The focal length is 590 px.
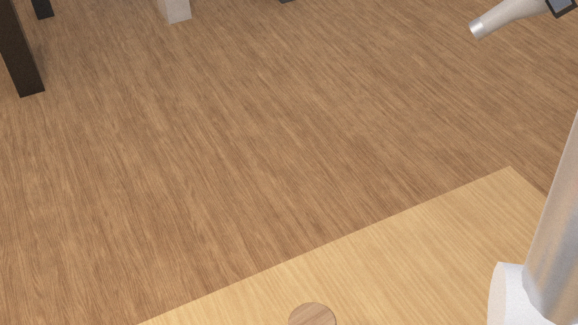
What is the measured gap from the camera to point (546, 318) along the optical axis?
1.950 ft

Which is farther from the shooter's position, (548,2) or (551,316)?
(548,2)

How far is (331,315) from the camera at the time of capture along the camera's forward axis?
723mm

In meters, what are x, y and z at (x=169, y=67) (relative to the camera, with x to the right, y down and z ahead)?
(-0.517, -0.411, 2.552)

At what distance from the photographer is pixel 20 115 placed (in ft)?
7.686

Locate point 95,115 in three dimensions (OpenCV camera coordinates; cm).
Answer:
(-76.2, -18.7, 232.8)

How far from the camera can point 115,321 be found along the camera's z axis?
5.404 ft

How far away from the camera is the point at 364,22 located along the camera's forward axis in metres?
2.761

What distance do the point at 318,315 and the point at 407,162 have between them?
4.624ft

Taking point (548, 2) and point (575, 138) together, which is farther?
point (548, 2)

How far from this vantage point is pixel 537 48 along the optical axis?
8.385ft

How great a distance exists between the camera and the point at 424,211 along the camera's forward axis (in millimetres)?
1003

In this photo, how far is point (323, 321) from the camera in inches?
28.25

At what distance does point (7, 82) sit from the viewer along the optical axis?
99.04 inches

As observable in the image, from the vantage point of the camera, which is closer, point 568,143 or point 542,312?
point 568,143

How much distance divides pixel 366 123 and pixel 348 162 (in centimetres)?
22.5

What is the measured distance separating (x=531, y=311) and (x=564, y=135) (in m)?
1.731

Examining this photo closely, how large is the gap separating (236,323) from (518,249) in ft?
1.504

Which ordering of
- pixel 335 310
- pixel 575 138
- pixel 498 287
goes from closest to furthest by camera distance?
pixel 575 138, pixel 498 287, pixel 335 310

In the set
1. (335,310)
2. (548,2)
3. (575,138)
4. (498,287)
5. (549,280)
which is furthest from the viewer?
(335,310)

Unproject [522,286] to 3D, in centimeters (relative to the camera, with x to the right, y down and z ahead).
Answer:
(24.2, 12.8, 61.1)

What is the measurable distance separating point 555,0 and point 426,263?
428 millimetres

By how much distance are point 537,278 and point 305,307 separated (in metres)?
0.278
